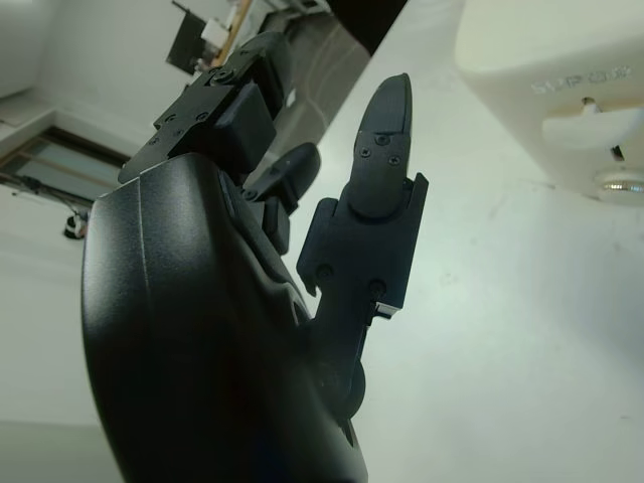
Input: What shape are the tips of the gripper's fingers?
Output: The fingertips are rounded and taper toward the end.
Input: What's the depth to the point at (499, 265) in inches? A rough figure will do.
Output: 9 inches
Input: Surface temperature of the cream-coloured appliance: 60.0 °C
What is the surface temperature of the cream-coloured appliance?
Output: Its surface temperature is 60.0 °C.
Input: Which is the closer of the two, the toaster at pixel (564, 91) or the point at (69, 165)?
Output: the toaster at pixel (564, 91)
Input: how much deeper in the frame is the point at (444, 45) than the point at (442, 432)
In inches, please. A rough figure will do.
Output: 6 inches
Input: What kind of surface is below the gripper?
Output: A smooth white tabletop
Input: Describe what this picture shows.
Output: A black robotic gripper is held over a white surface, with part of a cream-coloured appliance with a lever and a knob at the upper right.
